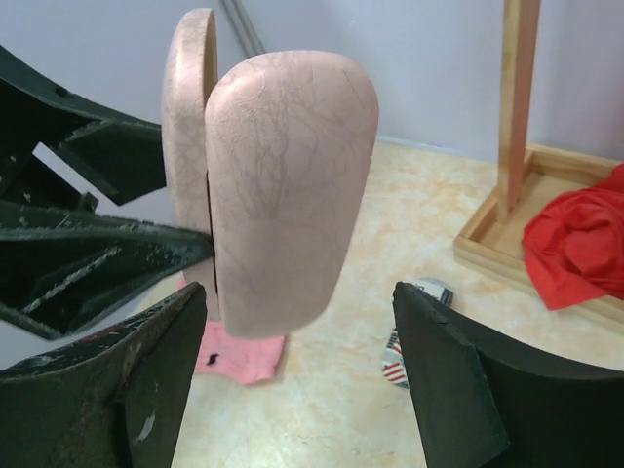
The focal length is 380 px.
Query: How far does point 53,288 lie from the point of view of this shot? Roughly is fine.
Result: I'd estimate 15 centimetres.
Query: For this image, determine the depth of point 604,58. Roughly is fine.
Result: 48 centimetres, roughly.
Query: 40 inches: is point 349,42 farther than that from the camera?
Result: nope
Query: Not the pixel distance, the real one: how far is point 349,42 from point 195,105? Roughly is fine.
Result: It's about 67 centimetres.
